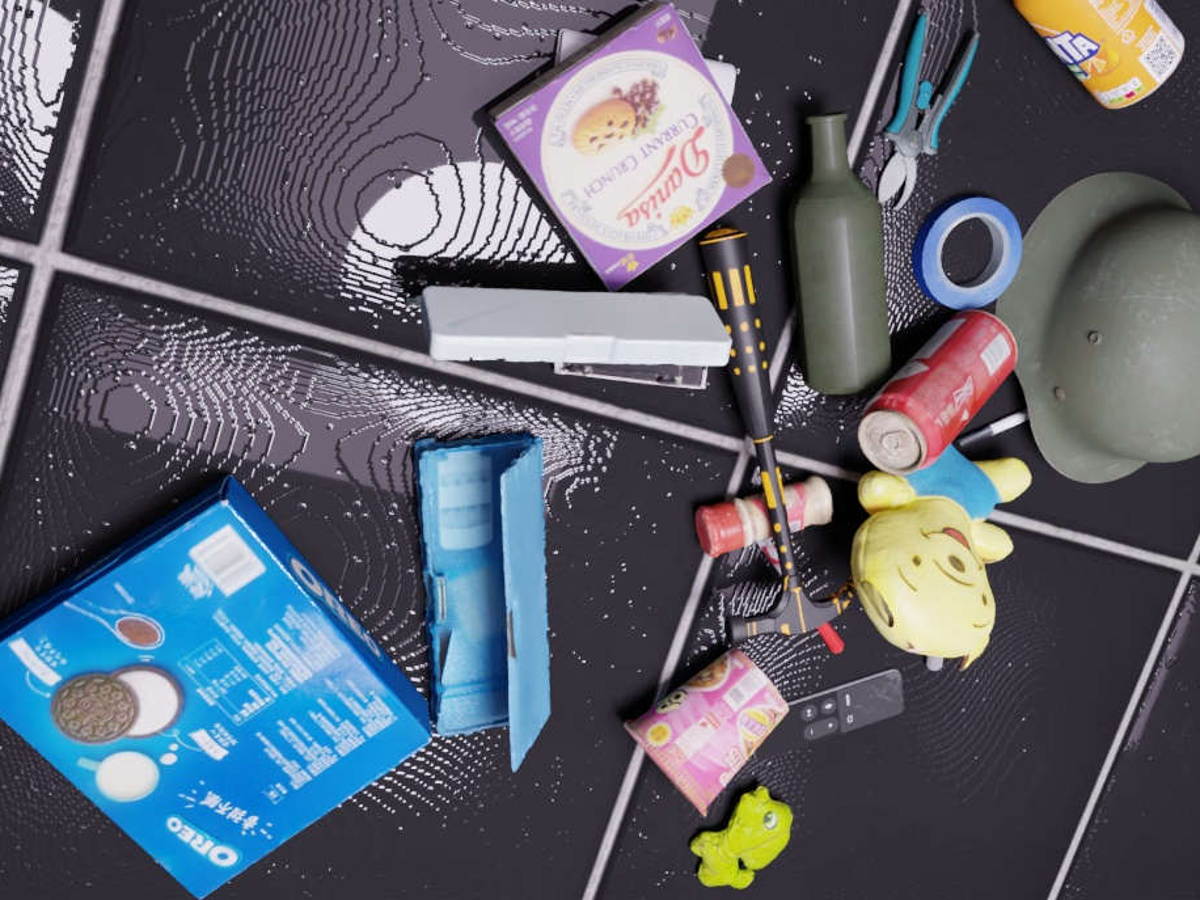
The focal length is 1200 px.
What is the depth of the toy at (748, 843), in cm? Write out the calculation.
Edges: (782, 801), (701, 883)
Actual size across the view ≈ 10.1 cm
Size in the image = sqrt((782 - 701)^2 + (883 - 801)^2) = 115 px
Depth = focal length * actual size / size in the image = 1200 * 10.1 / 115 = 105.4 cm
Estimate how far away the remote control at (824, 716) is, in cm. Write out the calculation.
Edges: (762, 746), (905, 700)
Actual size across the view ≈ 13.3 cm
Size in the image = sqrt((905 - 762)^2 + (746 - 700)^2) = 150 px
Depth = focal length * actual size / size in the image = 1200 * 13.3 / 150 = 106.4 cm
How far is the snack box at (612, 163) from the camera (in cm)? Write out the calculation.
Edges: (575, 54), (698, 235)
Actual size across the view ≈ 15.2 cm
Size in the image = sqrt((698 - 575)^2 + (235 - 54)^2) = 219 px
Depth = focal length * actual size / size in the image = 1200 * 15.2 / 219 = 83.3 cm
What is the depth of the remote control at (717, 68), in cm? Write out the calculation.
Edges: (555, 43), (735, 84)
Actual size across the view ≈ 13.1 cm
Size in the image = sqrt((735 - 555)^2 + (84 - 43)^2) = 185 px
Depth = focal length * actual size / size in the image = 1200 * 13.1 / 185 = 85.0 cm
